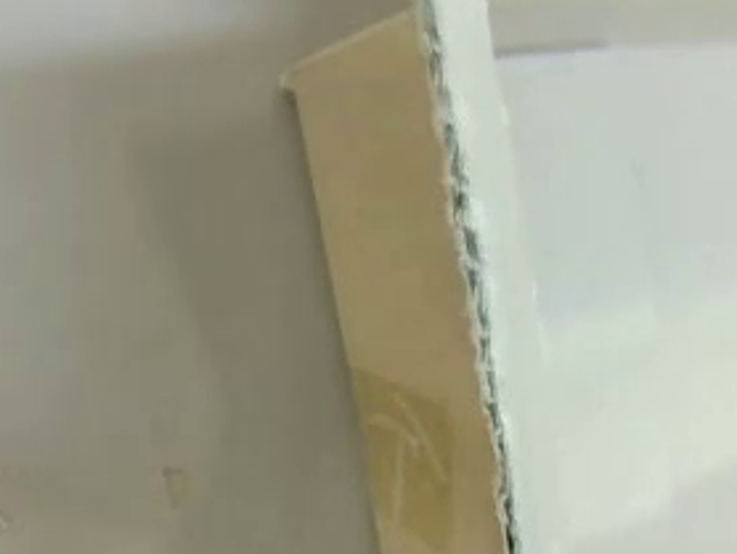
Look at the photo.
- Work out how far the point at 677,393 is from the camera's viewpoint.
- 14.3 inches
- Work out how far the point at 96,550 is from the camera's viewpoint.
- 10.5 inches
- Work out how far the point at 375,491 is from the camera's viewpoint.
- 12.0 inches
